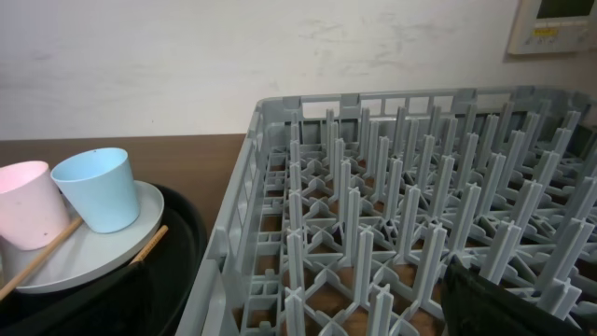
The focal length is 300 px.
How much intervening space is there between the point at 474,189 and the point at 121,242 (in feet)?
1.230

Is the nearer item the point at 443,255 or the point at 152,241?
the point at 443,255

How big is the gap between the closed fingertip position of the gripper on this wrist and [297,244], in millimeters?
132

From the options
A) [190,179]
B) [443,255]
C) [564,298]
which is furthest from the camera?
[190,179]

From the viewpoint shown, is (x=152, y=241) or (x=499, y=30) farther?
(x=499, y=30)

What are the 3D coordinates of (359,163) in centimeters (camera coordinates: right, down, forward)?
(10.0, -0.5, 47.5)

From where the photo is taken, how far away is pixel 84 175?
1.186 feet

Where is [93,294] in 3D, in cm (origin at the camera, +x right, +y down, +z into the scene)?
(-4.7, 3.0, 7.0)

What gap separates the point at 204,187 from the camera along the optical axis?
0.463m

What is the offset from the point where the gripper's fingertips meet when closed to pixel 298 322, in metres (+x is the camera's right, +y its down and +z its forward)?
(0.002, 0.067, 0.103)

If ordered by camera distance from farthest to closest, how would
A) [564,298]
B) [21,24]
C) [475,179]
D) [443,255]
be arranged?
[21,24], [475,179], [443,255], [564,298]

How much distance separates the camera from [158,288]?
0.293 meters

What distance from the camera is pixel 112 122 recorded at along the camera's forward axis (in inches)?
25.27

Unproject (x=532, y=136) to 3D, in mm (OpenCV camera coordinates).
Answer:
(320, -41, 406)

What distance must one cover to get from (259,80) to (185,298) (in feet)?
1.375

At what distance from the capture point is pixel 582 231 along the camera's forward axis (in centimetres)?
22.2

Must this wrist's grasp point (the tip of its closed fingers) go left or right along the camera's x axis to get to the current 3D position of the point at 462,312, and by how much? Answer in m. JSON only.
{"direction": "right", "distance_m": 0.046}

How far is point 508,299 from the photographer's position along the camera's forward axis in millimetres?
69

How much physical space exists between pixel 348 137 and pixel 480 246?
0.843ft

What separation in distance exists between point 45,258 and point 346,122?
43.0 cm

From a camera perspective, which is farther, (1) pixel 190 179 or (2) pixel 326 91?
(2) pixel 326 91

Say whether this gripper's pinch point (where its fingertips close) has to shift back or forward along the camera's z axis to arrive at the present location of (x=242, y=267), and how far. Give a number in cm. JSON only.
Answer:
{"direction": "forward", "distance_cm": 16.8}

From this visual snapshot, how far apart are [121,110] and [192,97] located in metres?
0.159

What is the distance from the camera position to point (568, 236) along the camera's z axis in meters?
0.229

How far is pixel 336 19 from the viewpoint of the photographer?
0.521 metres

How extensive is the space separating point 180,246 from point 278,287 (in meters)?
0.132

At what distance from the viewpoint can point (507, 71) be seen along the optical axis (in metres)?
0.556
